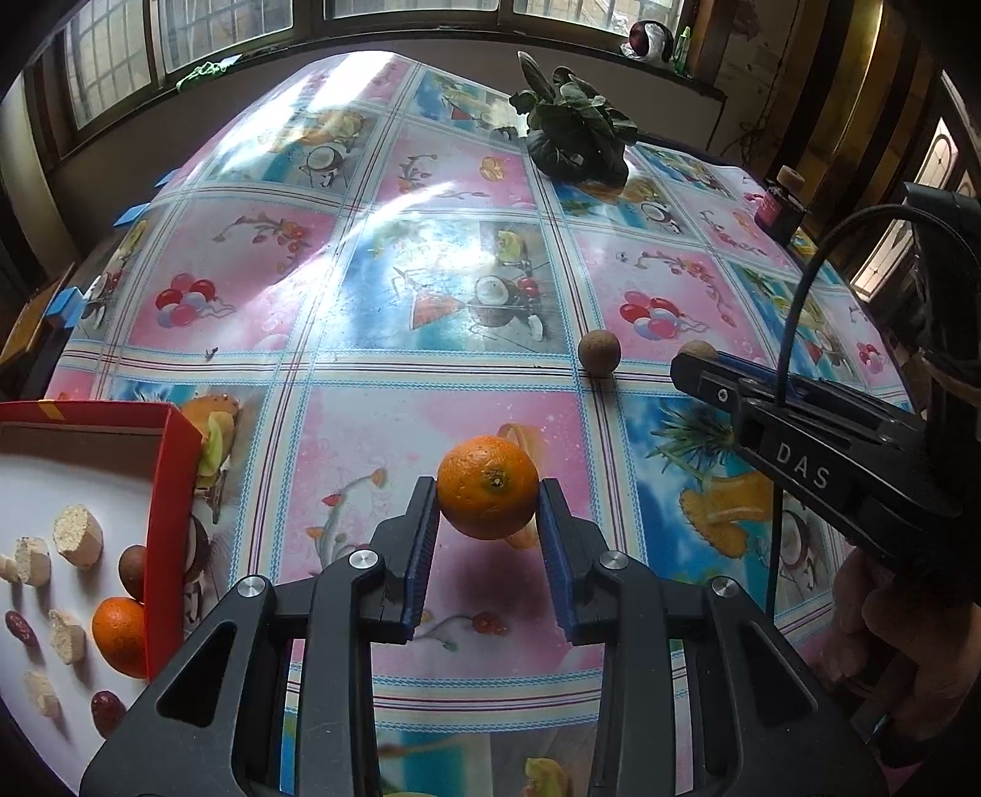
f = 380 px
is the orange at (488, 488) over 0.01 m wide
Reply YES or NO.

YES

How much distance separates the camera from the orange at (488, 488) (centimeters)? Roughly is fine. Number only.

11

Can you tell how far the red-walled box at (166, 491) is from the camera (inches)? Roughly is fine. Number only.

4

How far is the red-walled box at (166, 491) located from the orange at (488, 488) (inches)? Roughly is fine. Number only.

5

